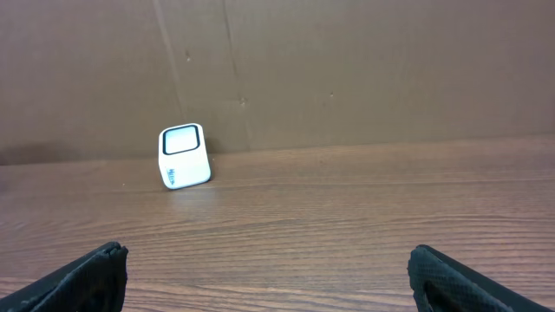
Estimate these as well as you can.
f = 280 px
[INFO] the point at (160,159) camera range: 52.4 cm
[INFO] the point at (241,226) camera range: 40.9 cm
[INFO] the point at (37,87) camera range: 69.7 cm
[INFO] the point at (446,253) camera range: 31.6 cm
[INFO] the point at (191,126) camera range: 59.2 cm
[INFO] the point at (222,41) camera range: 56.9 cm
